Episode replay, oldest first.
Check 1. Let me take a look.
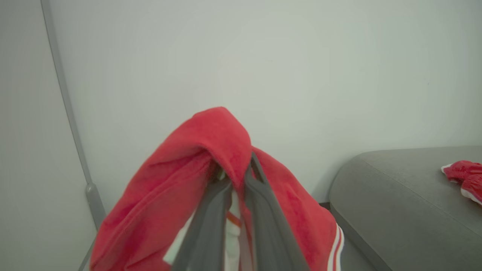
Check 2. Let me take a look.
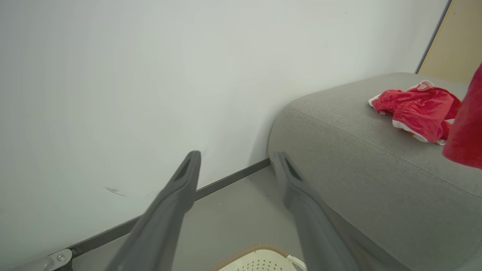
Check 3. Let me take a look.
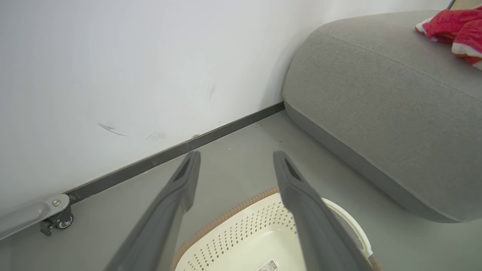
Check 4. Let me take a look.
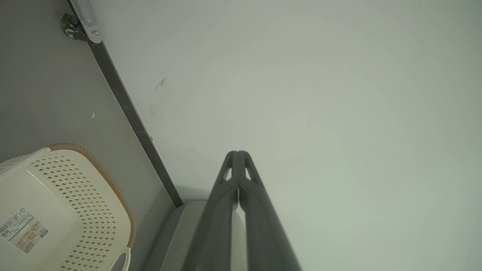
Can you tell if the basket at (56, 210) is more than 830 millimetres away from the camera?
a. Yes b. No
b
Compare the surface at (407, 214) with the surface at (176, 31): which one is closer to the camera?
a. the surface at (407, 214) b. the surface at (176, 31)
b
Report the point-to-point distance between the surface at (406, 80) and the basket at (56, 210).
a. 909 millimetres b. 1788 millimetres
a
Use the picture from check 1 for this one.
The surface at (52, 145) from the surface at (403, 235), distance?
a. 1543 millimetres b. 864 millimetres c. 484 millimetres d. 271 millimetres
b
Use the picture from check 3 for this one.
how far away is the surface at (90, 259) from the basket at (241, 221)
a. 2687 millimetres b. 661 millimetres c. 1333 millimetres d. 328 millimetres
d
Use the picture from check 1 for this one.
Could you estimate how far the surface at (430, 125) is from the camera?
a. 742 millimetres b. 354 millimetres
a
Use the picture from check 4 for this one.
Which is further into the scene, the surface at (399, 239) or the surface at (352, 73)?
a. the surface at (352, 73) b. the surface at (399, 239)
b
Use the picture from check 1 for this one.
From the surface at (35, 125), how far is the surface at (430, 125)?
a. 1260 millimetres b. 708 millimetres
a
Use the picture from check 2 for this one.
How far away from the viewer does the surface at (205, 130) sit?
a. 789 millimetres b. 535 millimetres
b
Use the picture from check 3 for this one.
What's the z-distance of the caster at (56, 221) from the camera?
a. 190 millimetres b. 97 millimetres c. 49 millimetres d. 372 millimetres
d
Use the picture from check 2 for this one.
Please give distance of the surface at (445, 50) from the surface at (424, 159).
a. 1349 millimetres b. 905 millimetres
a
